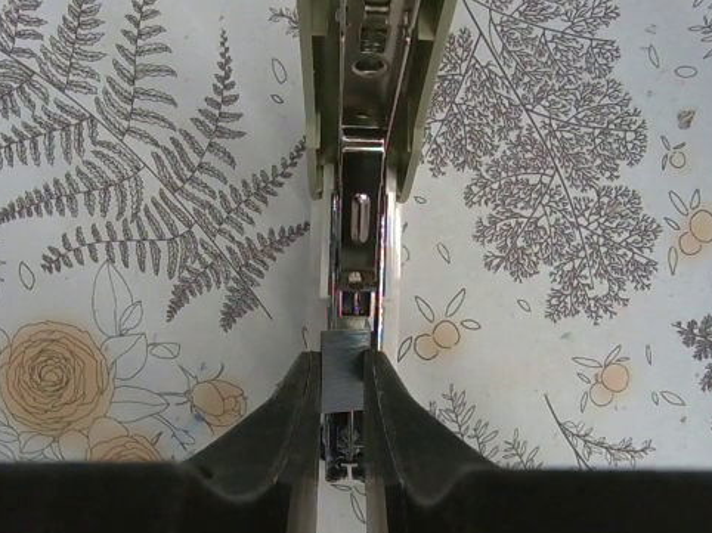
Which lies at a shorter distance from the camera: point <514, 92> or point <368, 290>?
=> point <368, 290>
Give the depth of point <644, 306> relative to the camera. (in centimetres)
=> 19.9 centimeters
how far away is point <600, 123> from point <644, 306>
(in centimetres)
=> 6.4 centimeters
